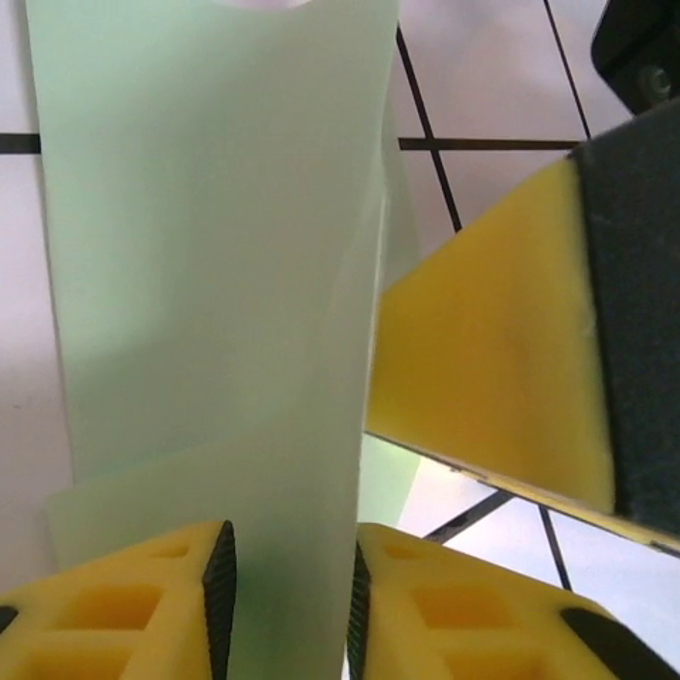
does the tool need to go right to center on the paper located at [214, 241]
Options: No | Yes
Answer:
No
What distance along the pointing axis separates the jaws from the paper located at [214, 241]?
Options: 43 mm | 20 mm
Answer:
43 mm
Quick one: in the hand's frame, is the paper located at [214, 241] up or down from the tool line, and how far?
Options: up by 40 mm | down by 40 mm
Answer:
up by 40 mm
